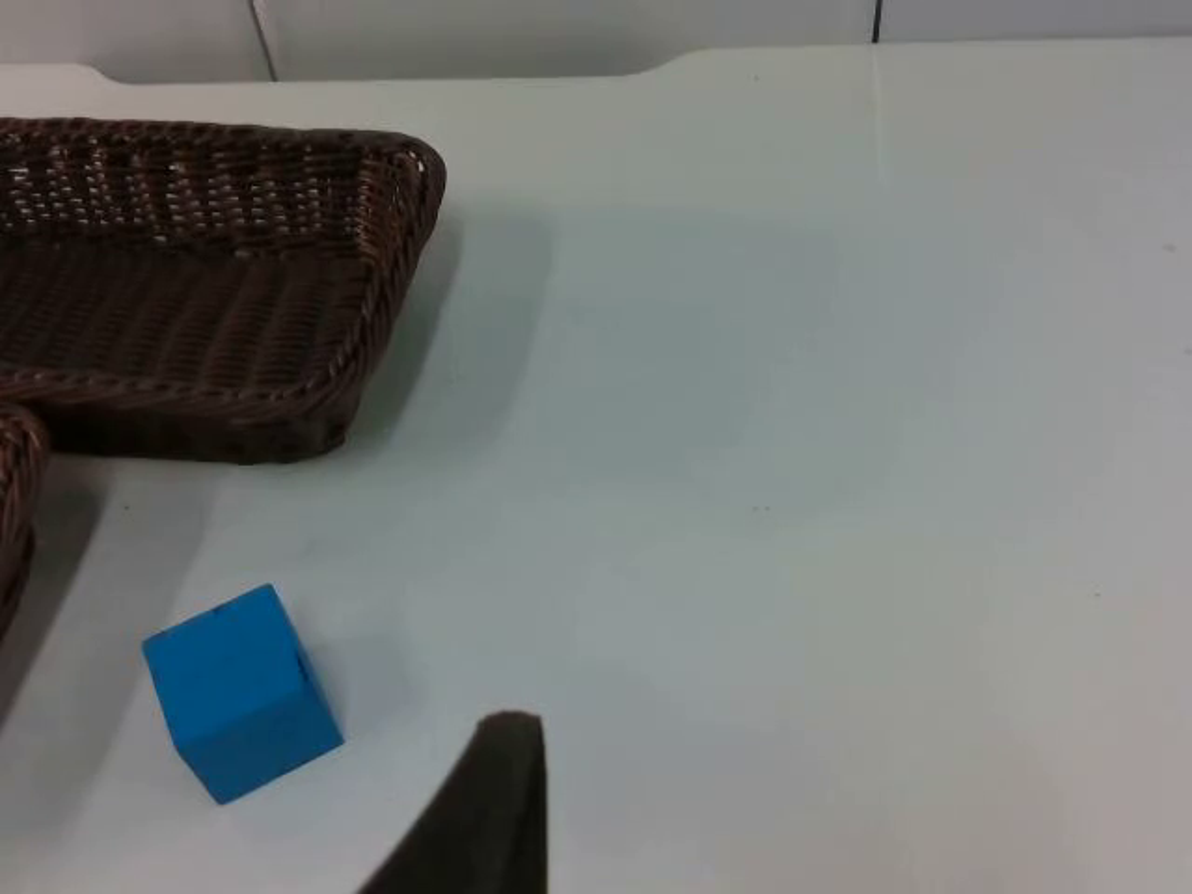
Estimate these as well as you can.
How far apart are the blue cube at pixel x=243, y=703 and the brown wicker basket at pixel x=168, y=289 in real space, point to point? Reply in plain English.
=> Straight-line distance, the blue cube at pixel x=243, y=703 to the brown wicker basket at pixel x=168, y=289: 28.3 centimetres.
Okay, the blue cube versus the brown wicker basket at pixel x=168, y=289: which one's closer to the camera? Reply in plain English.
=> From the camera's viewpoint, the closer of the blue cube and the brown wicker basket at pixel x=168, y=289 is the blue cube.
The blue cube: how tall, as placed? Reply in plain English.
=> In this pose, the height of the blue cube is 5.0 centimetres.
